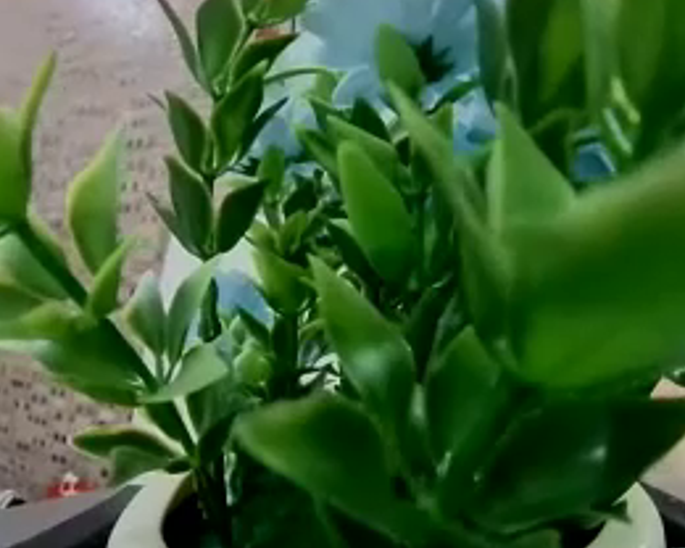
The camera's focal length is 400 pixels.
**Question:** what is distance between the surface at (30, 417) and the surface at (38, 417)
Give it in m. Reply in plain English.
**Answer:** Looks like 0.08 m.

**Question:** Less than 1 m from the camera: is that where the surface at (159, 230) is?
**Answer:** Nope

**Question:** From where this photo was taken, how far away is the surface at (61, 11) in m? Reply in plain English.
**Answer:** 2.43 m or so.

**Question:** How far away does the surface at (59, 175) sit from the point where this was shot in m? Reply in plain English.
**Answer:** It's 2.11 m away.

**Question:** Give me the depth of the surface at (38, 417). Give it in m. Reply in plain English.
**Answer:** I'd say 1.90 m.

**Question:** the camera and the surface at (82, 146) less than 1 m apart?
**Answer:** Nope

